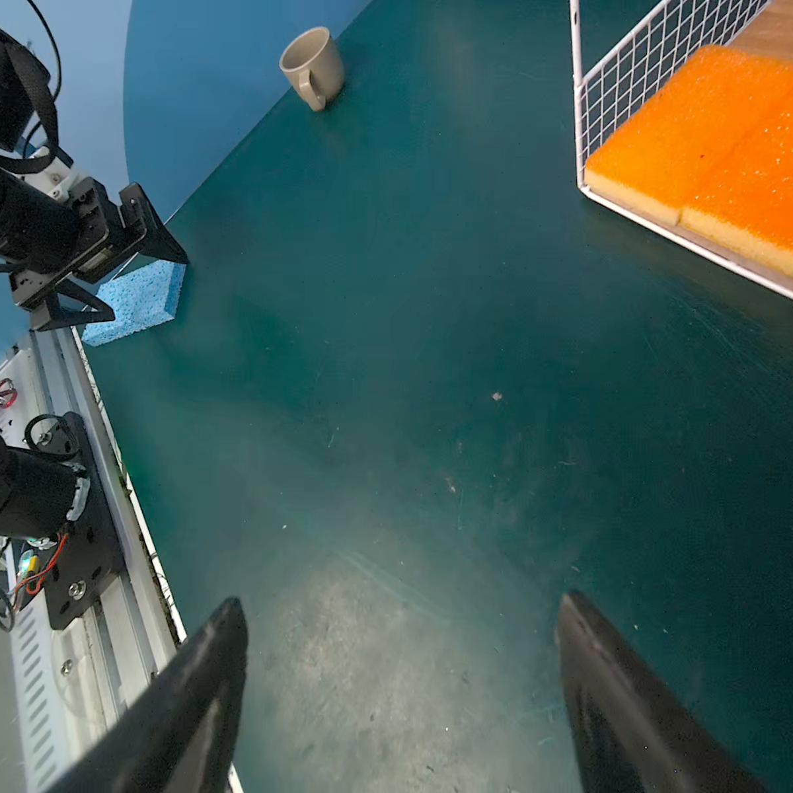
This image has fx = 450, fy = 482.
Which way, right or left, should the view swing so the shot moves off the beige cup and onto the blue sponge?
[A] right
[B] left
B
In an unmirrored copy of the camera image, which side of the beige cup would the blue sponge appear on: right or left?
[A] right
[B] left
B
